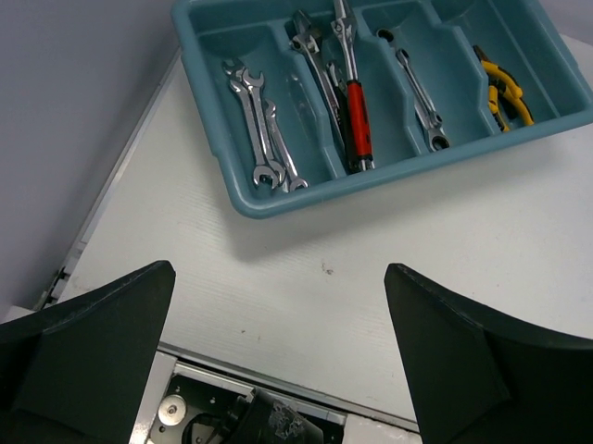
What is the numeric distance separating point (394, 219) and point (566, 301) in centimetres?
26.1

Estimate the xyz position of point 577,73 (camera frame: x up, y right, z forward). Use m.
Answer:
(0.212, 0.390, 0.490)

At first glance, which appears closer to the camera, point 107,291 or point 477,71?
point 107,291

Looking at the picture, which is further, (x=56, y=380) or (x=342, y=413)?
(x=342, y=413)

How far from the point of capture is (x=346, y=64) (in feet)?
1.56

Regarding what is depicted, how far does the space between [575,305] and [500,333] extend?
1.782 feet

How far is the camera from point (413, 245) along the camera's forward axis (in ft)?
1.58

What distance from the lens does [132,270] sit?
1.388 ft

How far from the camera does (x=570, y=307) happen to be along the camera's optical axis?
1.592 feet

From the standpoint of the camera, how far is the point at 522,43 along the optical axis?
0.54 meters

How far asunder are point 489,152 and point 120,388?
0.46m

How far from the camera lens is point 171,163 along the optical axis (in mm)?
468

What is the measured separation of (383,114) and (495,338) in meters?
0.47

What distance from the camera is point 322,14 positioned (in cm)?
50.7

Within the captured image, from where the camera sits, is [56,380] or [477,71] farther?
[477,71]

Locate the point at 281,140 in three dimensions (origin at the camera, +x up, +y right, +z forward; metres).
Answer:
(0.117, -0.016, 0.483)

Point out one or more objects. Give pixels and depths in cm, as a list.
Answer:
- teal tray [395, 167]: 40.4 cm

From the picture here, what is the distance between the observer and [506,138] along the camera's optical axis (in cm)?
43.6
